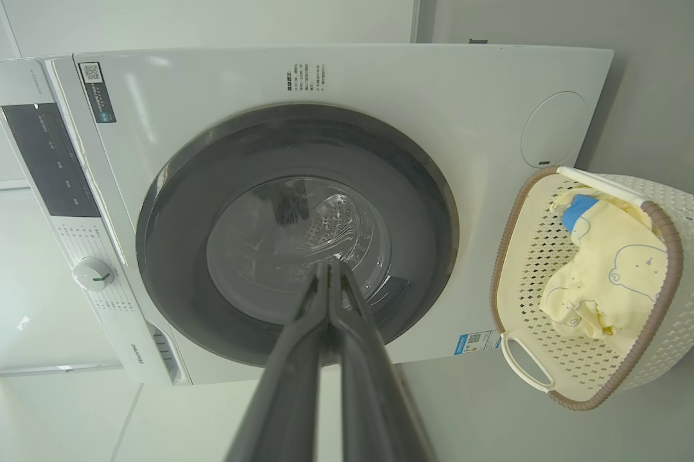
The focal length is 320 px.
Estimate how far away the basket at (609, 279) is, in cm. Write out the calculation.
Actual size ≈ 29.0 cm
Endpoints: (557, 402), (652, 181)
Size in the image = √((652 − 557)² + (402 − 181)²) = 241 px
Depth = focal length × actual size ÷ size in the image = 320 × 29.0 ÷ 241 = 38.5 cm
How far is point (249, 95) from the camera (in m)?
0.373
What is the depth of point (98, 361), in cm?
114.3
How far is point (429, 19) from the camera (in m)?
0.809
